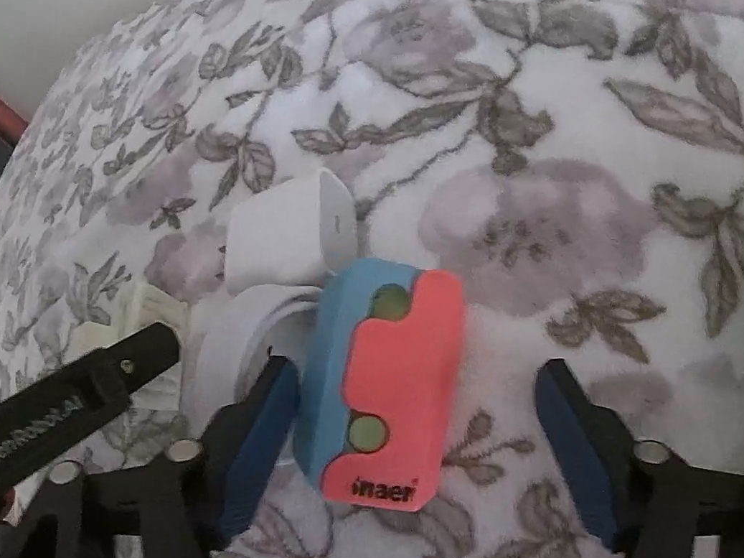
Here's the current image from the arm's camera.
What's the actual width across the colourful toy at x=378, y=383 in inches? 1.6 inches
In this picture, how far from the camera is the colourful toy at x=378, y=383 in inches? 4.4 inches
